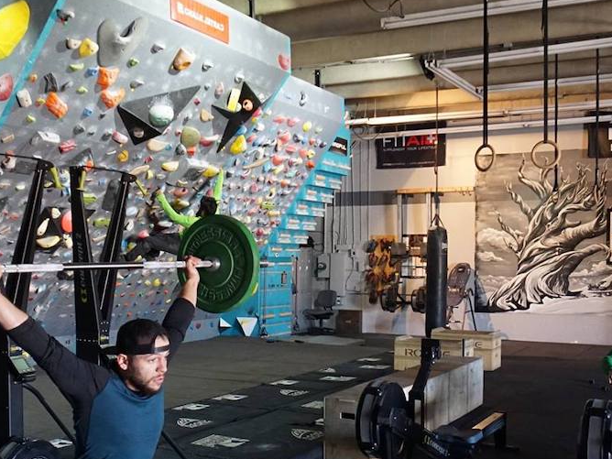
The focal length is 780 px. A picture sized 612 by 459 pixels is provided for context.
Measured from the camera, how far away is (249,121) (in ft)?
22.0

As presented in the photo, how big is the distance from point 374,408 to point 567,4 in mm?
4108

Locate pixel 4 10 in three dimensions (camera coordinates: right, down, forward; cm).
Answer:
(-170, -122, 439)

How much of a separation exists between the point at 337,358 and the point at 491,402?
262 centimetres

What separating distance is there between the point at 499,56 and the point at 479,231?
406 cm

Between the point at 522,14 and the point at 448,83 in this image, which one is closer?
the point at 522,14

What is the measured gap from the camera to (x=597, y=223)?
1028 cm

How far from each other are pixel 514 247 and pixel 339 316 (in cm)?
263

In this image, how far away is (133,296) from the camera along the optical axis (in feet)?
26.2

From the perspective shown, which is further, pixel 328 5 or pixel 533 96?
pixel 533 96

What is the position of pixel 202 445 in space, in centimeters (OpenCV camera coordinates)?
(-60, 125, 439)

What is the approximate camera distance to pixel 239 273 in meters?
3.08

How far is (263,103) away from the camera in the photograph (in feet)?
21.8

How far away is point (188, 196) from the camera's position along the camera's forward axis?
7.22 meters

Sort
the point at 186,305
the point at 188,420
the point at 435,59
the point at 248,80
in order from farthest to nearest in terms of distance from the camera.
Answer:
the point at 435,59 > the point at 248,80 > the point at 188,420 > the point at 186,305

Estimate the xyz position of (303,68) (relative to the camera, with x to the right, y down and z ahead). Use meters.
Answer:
(-0.03, -1.74, 8.56)

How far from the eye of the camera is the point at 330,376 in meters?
7.18

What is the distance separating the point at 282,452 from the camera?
166 inches

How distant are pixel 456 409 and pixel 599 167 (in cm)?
599

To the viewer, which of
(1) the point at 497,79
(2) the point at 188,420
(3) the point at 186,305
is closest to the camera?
(3) the point at 186,305

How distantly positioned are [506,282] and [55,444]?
7774mm

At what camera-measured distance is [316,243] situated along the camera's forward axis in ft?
39.4
